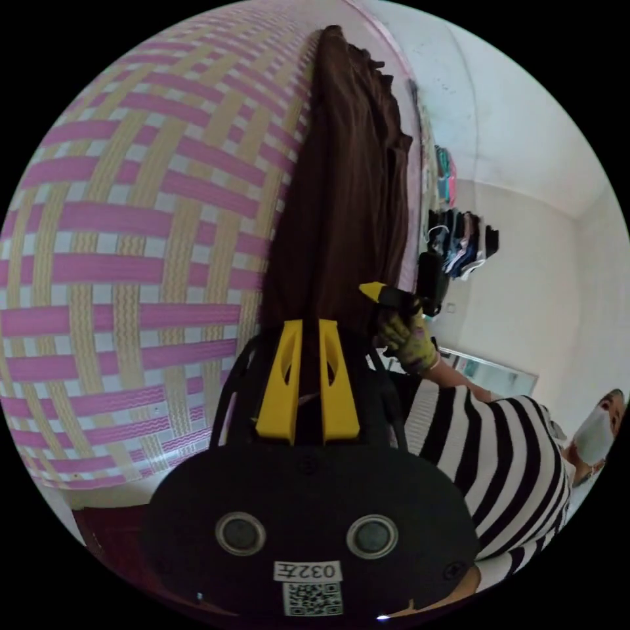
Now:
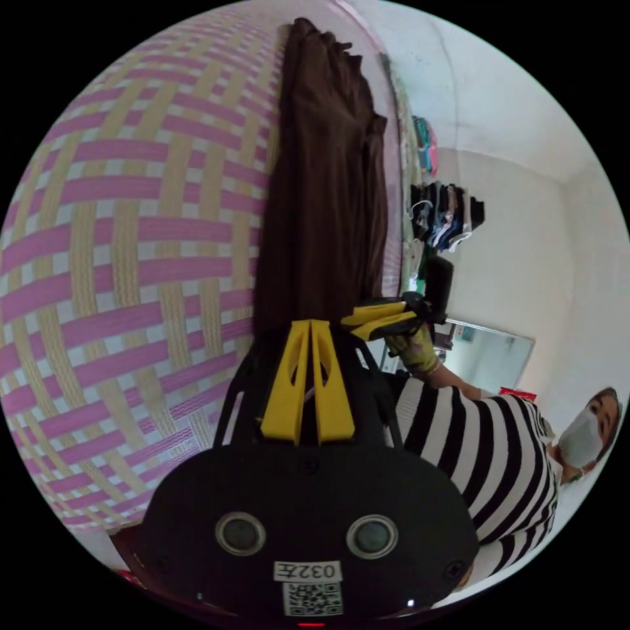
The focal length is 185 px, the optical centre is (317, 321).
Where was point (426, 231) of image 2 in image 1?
[440, 256]
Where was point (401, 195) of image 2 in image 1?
[419, 219]
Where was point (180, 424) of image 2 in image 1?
[151, 378]
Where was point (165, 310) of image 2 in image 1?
[176, 225]
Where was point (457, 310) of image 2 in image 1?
[463, 341]
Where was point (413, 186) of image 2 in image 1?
[431, 211]
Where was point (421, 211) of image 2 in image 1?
[437, 236]
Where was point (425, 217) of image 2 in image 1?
[441, 242]
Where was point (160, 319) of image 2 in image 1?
[167, 234]
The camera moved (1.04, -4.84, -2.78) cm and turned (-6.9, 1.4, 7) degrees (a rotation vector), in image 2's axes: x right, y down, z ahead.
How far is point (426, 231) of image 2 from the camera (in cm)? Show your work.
Same point in image 1: (440, 256)
Lens distortion: too large to triangulate
Estimated depth ~ 89.9 cm
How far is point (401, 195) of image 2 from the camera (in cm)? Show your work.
Same point in image 1: (419, 219)
Lens distortion: too large to triangulate
Estimated depth ~ 79.0 cm
